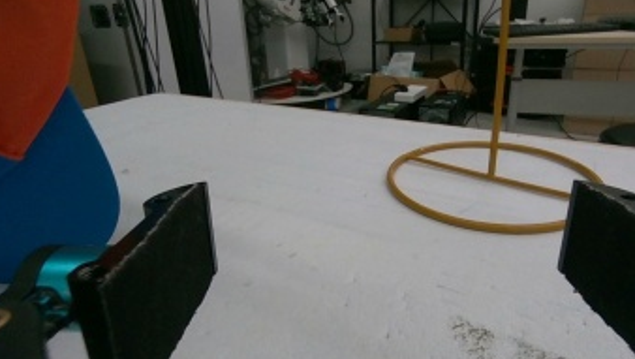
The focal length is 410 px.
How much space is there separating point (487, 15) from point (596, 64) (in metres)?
0.902

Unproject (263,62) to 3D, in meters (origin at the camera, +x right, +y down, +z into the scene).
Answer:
(-0.399, -0.877, 3.121)

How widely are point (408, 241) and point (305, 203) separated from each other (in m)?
0.087

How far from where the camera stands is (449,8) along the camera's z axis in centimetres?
289.9

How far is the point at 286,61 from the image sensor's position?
10.082ft

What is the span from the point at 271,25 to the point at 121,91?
1.166m

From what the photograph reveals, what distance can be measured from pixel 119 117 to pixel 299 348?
509 millimetres

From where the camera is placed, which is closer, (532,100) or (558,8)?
(532,100)

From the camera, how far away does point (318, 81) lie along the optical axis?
120.10 inches

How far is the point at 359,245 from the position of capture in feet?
0.796

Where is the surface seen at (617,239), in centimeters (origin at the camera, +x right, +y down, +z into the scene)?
(6.1, 1.2, 7.8)

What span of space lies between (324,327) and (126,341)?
0.129m

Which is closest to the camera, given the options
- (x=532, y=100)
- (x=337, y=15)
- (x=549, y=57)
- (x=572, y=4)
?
(x=532, y=100)

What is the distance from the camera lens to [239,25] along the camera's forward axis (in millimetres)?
2454

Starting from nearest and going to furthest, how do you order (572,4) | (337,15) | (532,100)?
(532,100) < (572,4) < (337,15)

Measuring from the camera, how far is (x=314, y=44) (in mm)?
3369

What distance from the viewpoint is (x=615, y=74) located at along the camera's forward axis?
6.390 ft

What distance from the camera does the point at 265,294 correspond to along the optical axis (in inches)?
8.18

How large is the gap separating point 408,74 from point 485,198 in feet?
8.330

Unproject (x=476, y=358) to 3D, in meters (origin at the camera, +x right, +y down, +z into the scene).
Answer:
(0.064, 0.072, 0.160)

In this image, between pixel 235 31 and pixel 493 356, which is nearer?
pixel 493 356

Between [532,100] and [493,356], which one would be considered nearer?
[493,356]

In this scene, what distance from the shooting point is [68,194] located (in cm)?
21.9
